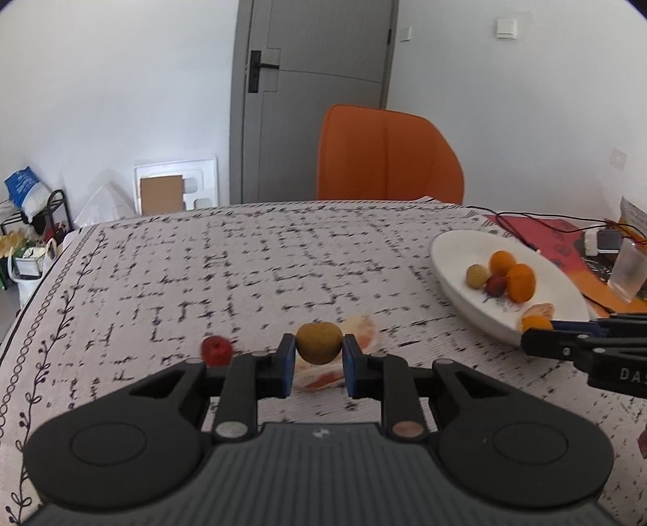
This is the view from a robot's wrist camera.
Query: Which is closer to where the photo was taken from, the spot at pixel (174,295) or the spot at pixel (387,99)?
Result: spot at pixel (174,295)
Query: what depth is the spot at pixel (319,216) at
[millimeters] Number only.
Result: 424
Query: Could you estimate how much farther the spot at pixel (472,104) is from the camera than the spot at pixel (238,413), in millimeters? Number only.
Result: 920
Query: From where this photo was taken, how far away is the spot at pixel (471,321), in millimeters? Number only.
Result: 258
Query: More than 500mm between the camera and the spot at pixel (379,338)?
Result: nope
